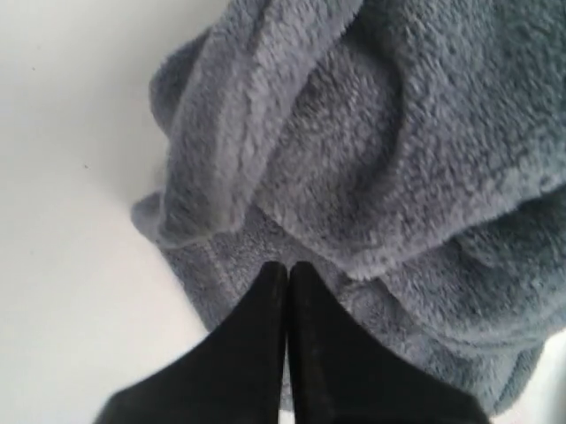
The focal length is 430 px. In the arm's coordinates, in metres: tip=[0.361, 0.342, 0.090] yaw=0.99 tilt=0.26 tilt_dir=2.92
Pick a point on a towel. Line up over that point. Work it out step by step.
Towel: pixel (371, 159)
Where the gripper would land: (298, 250)
Gap right in the image ~ 0.023 m
Gap up in the image ~ 0.043 m
Image right, in the arm's axes = (cos(yaw), sin(yaw)) = (cos(0.99), sin(0.99)) = (0.549, 0.836)
Image up, in the arm's axes = (-sin(yaw), cos(yaw)) = (-0.836, 0.549)
Move = gap right * image right + gap up * image up = 0.023 * (0.549, 0.836) + 0.043 * (-0.836, 0.549) = (-0.023, 0.043) m
New position = tip + move = (0.361, 0.342) + (-0.023, 0.043) = (0.338, 0.385) m
Length of the move = sqrt((-0.023)**2 + 0.043**2) = 0.049 m
Lined up to begin with (within 0.02 m)? 0.049 >= 0.02, so no
